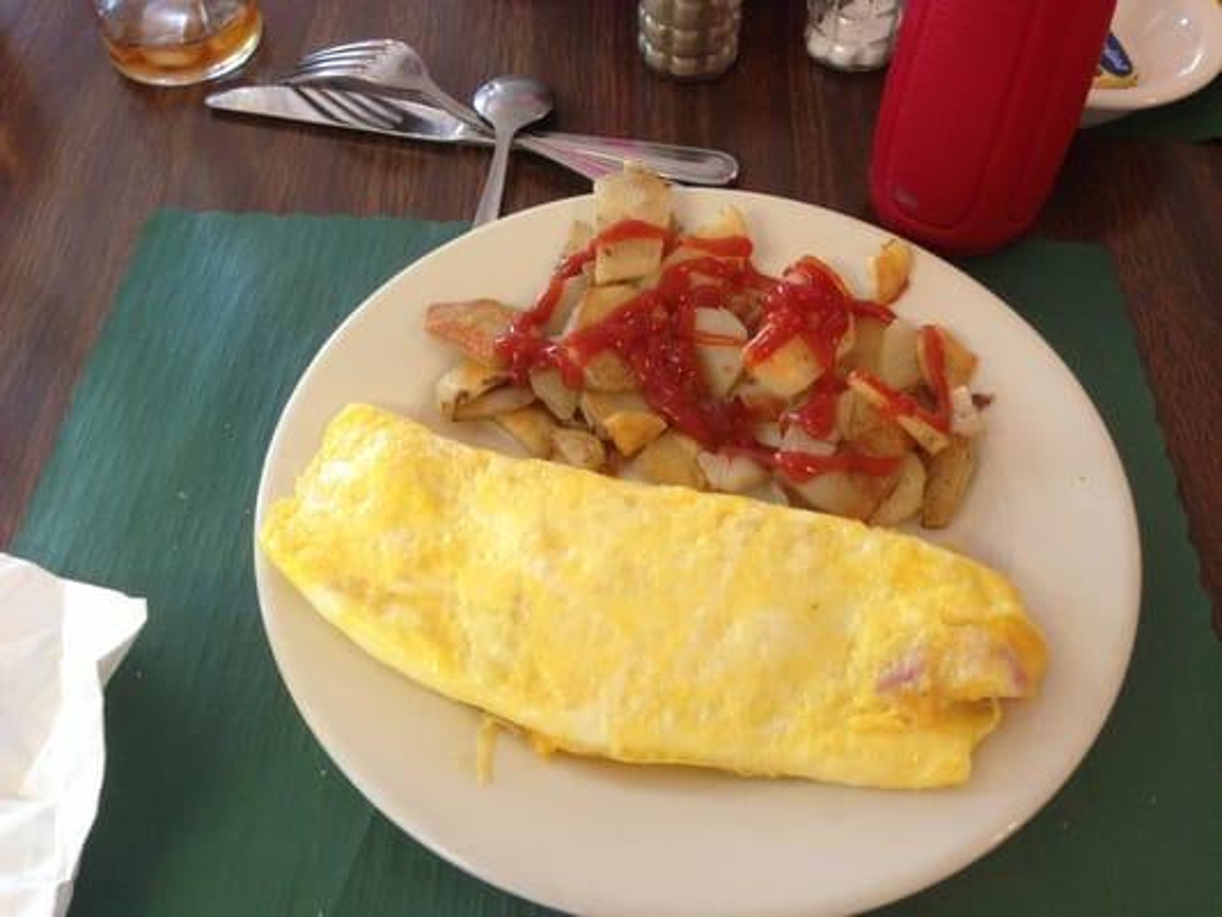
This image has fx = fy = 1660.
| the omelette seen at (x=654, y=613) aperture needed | 8.0 cm |
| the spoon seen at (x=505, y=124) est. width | 2.9 cm |
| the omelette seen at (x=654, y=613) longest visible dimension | 22.6 cm |
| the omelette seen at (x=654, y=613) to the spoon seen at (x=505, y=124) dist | 25.9 cm |
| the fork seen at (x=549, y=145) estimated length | 18.0 cm |
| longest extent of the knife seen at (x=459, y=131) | 21.3 cm |
